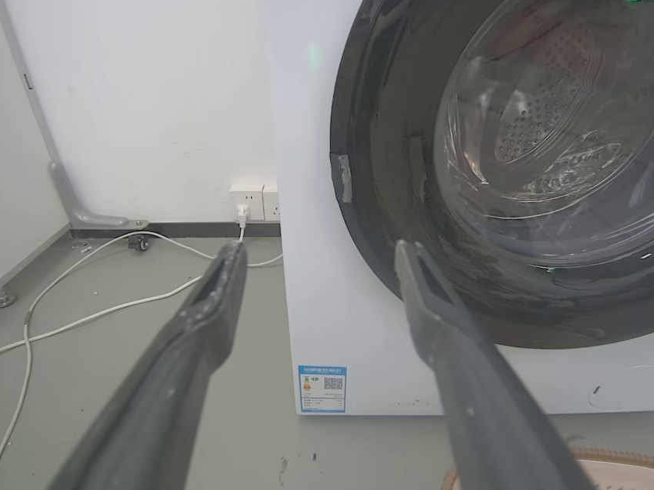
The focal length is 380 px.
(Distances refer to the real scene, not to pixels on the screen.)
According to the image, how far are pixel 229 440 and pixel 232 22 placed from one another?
0.858 metres

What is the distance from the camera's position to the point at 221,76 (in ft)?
3.010

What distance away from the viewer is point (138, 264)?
3.610 feet

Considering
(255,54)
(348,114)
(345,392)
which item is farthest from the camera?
(255,54)

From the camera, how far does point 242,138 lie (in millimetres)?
1018

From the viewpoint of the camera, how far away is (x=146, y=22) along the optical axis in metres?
0.848

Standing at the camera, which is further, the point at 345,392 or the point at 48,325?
the point at 48,325

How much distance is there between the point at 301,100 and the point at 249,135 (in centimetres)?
70.5

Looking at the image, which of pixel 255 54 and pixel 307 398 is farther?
pixel 255 54

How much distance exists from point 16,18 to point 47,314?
711 millimetres

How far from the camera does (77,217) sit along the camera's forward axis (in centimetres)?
113.7

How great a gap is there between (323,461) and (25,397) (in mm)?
589

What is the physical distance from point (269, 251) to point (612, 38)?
2.998 feet

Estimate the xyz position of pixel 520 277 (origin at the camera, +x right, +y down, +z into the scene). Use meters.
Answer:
(0.215, 0.036, 0.421)

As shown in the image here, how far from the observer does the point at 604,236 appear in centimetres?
42.7

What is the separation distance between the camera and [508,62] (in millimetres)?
358

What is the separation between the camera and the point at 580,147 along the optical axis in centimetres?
41.6

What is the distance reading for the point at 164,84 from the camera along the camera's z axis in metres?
0.934

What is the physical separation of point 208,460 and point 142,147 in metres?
0.809

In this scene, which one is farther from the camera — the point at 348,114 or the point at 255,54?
the point at 255,54

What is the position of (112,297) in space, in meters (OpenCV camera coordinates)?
(-0.545, 0.134, 0.978)

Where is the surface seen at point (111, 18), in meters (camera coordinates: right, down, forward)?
(-0.495, -0.524, 0.844)

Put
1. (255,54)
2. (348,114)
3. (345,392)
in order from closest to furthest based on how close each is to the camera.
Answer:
(348,114) < (345,392) < (255,54)
